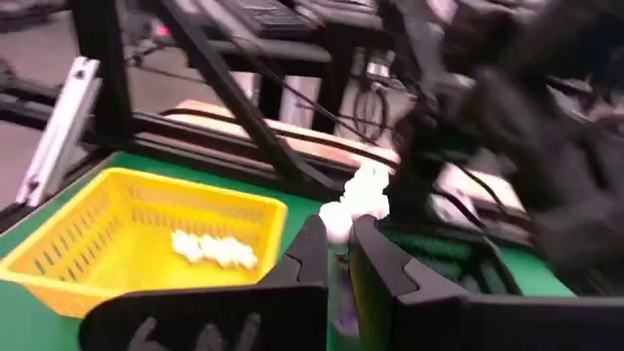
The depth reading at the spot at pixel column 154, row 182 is 26 centimetres.
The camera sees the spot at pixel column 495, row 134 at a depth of 21 centimetres.
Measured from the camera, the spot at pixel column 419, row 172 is 32 centimetres away.
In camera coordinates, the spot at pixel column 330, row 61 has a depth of 65 centimetres.
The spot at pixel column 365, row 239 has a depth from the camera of 9 centimetres.
